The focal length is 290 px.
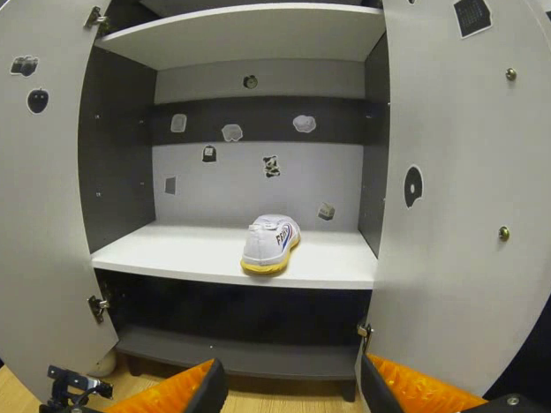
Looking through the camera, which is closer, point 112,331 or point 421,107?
point 421,107

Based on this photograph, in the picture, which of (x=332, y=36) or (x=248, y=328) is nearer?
(x=332, y=36)

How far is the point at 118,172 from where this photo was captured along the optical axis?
510 mm

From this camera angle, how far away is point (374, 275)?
37.8cm

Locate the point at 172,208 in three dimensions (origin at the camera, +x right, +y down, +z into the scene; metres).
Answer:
(-0.256, 0.003, 0.671)

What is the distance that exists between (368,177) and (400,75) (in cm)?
29.5

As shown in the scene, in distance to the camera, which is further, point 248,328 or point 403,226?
point 248,328

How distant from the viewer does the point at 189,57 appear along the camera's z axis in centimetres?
53.5

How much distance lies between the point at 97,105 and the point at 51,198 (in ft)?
0.69

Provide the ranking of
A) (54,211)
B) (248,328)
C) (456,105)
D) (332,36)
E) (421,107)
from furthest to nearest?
(248,328) > (332,36) > (54,211) > (421,107) > (456,105)

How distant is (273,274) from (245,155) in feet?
1.12

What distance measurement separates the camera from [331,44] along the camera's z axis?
465 mm

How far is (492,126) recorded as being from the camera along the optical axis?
4.78 inches

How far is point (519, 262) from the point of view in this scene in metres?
0.10

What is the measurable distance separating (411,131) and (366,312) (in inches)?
11.56

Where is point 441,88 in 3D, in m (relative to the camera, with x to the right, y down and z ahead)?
(0.129, -0.110, 0.177)

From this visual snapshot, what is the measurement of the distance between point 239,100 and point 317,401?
75.5cm

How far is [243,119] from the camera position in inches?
23.96

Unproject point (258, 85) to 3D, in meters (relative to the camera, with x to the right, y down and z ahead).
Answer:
(-0.041, -0.314, 0.588)

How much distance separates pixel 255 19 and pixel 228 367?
68.8cm

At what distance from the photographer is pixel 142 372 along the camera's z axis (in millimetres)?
510

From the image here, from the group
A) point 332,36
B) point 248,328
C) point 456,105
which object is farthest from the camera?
point 248,328

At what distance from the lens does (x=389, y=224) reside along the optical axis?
12.32 inches
